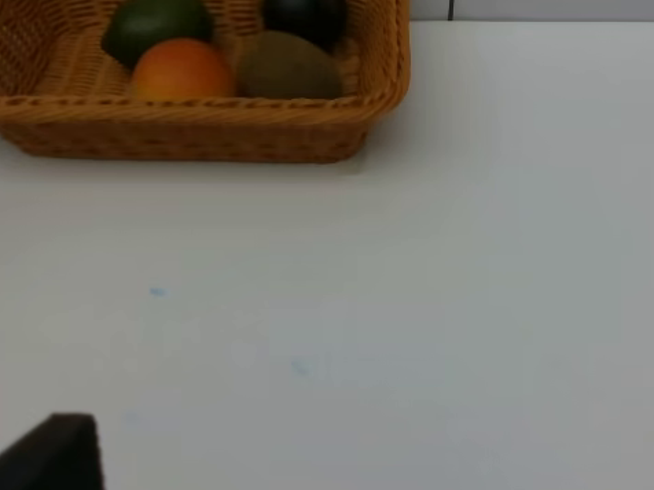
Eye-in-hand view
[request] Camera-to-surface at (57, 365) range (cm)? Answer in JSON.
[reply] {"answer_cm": 45.0}
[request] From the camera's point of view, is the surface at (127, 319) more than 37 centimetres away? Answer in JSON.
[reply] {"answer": true}
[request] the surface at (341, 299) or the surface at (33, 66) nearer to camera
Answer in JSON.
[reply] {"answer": "surface at (341, 299)"}
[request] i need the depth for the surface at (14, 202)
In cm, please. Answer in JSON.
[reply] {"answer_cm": 53.5}
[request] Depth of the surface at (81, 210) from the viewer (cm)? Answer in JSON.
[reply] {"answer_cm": 52.8}
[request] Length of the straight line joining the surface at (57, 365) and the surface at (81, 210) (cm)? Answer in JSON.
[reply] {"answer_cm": 11.6}
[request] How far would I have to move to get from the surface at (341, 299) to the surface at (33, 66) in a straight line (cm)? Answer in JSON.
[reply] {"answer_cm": 30.7}
